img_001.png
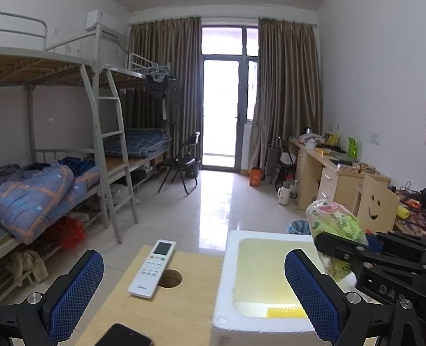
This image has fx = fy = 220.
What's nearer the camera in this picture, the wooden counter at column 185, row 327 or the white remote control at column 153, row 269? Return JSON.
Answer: {"answer": "wooden counter"}
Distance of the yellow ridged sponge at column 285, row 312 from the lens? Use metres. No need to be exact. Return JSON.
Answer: {"answer_m": 0.3}
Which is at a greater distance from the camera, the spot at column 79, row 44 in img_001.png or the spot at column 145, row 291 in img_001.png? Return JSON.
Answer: {"answer": "spot at column 79, row 44 in img_001.png"}
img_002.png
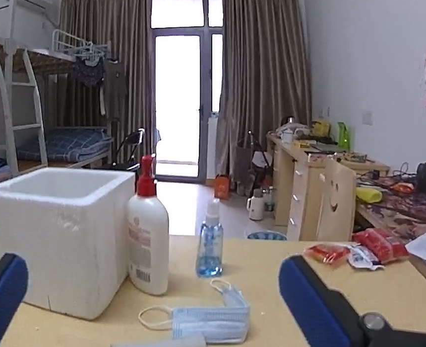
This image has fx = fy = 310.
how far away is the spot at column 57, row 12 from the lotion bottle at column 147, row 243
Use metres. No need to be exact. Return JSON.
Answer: {"answer_m": 4.2}
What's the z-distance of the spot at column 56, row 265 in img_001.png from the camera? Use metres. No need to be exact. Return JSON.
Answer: {"answer_m": 1.1}
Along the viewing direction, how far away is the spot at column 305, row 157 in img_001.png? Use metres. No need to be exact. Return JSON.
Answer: {"answer_m": 2.3}
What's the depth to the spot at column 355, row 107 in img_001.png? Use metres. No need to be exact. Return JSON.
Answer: {"answer_m": 2.0}
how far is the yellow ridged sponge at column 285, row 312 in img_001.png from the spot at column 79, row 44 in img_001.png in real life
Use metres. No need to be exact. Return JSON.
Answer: {"answer_m": 3.2}
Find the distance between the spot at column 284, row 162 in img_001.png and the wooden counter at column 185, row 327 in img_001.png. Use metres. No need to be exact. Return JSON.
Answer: {"answer_m": 2.7}
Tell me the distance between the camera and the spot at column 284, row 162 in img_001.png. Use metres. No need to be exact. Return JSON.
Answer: {"answer_m": 2.8}
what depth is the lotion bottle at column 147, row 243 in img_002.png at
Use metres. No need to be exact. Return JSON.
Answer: {"answer_m": 0.4}
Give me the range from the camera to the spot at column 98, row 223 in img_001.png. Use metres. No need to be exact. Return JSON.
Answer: {"answer_m": 1.8}
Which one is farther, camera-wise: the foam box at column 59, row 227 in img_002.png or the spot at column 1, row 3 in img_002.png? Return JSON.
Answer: {"answer": "spot at column 1, row 3 in img_002.png"}
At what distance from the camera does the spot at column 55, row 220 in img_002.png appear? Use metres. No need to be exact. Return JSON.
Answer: {"answer_m": 0.3}
